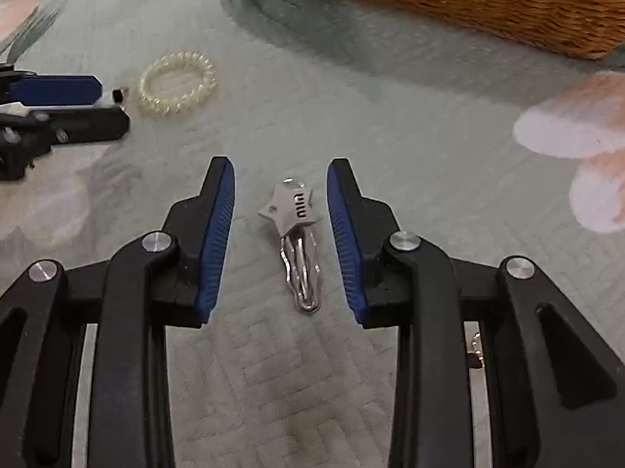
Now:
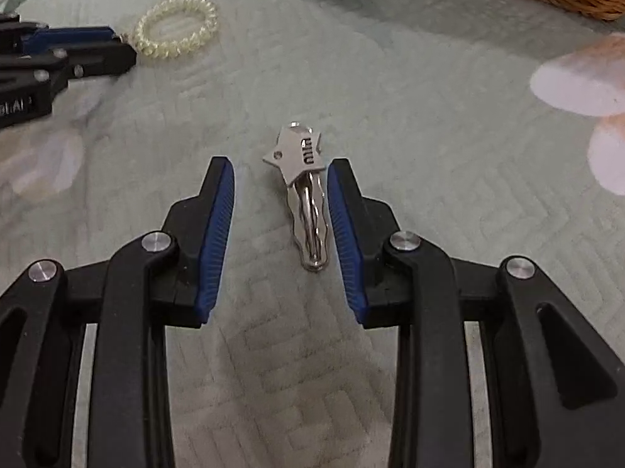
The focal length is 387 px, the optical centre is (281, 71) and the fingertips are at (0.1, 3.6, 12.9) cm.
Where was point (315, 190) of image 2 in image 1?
[308, 241]
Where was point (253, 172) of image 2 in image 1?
[250, 224]
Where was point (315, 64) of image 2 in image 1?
[308, 119]
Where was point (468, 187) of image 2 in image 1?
[449, 232]
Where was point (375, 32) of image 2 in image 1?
[365, 86]
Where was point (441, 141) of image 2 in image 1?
[425, 190]
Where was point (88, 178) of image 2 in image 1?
[96, 226]
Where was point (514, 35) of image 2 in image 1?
[497, 83]
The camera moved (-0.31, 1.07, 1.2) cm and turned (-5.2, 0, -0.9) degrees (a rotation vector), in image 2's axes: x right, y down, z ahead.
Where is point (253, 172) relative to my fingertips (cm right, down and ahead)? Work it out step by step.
Match in image 1: (250, 224)
Lens distortion: too large to triangulate
Estimated depth ~ 15.2 cm
Right of the camera = (x - centre x) * depth / focal length = (253 - 281) * 15.2 / 387 = -1.1 cm
Down from the camera = (y - centre y) * depth / focal length = (172 - 71) * 15.2 / 387 = 4.0 cm
Offset = (right, down, depth) - fingertips = (-1.1, 4.0, 15.2) - (0.1, 3.6, 12.9) = (-1.2, 0.4, 2.3) cm
Between the fingers? no
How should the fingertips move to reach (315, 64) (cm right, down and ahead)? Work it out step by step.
Match in image 1: (308, 119)
Lens distortion: small
With the camera's turn undone = (308, 119) rotated by (5.2, 0, 0.9) degrees = (307, 84)
Shift in y = 84 - 64 = 20 px
Pixels from centre = 84 - 71 = 13 px
Depth = (focal length * move down - pixels from centre * move ahead) / shift = (387 * 1.07 - 13 * 1.2) / 20 = (414.09 - 15.6) / 20 = 398.49 / 20 = 19.9 cm
Right of the camera = (x - centre x) * depth / focal length = (315 - 281) * 19.9 / 387 = 1.7 cm
Down from the camera = (y - centre y) * depth / focal length = (64 - 71) * 19.9 / 387 = -0.4 cm
Offset = (right, down, depth) - fingertips = (1.7, -0.4, 19.9) - (0.1, 3.6, 12.9) = (1.6, -4.0, 7.0) cm
Between the fingers? no
